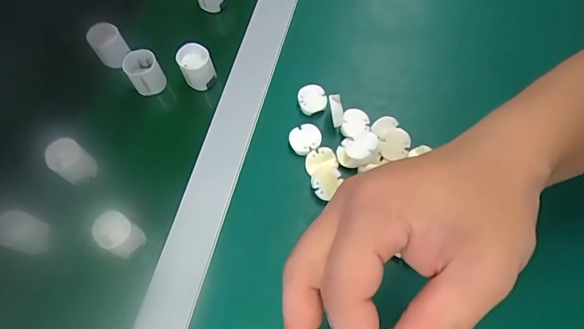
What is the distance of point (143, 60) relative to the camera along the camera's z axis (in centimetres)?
41.7

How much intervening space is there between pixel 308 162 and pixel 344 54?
123mm

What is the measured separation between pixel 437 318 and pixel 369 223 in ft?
0.157

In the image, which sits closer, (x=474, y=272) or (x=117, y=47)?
(x=474, y=272)

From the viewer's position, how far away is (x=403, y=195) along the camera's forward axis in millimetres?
178

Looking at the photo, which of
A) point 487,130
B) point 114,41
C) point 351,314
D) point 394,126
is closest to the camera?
point 351,314

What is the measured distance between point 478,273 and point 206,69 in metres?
0.310

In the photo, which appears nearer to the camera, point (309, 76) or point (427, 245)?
point (427, 245)

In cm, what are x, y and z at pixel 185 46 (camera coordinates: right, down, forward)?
(-9.8, -10.9, 40.4)

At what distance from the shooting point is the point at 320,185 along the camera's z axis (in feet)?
1.181

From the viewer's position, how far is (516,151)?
8.45 inches

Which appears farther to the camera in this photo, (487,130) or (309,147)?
(309,147)

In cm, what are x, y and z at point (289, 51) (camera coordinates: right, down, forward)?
(-0.2, -10.7, 41.3)

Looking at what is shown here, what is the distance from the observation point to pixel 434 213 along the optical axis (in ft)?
0.572

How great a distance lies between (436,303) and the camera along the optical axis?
178 millimetres

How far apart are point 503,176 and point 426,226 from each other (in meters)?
0.055

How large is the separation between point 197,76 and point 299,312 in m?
0.278

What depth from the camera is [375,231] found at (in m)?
0.174

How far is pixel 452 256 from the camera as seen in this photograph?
17.7cm

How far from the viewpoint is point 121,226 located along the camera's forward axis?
1.128ft

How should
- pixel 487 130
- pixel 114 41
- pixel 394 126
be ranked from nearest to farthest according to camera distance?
pixel 487 130
pixel 394 126
pixel 114 41

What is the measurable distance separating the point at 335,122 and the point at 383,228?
0.707ft

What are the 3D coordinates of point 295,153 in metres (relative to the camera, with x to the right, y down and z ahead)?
(0.003, -0.009, 0.386)
